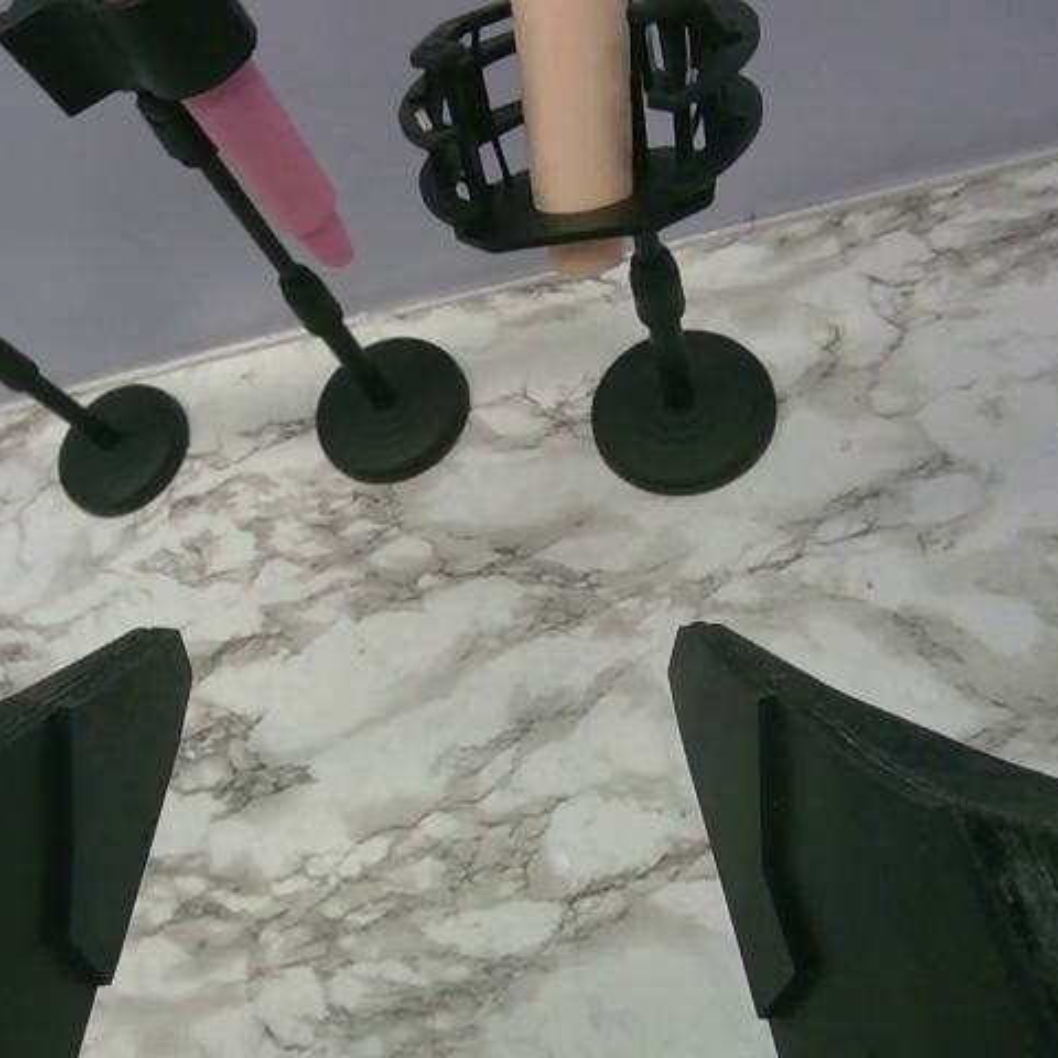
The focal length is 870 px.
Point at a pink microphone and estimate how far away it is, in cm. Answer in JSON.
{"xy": [247, 122], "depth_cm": 34.8}
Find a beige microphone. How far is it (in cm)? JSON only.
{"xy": [571, 42], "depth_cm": 23.5}
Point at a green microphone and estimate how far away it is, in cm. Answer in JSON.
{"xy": [126, 446], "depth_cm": 64.9}
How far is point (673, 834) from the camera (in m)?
0.45
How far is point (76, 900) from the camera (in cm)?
10.7
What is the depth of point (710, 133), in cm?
24.1
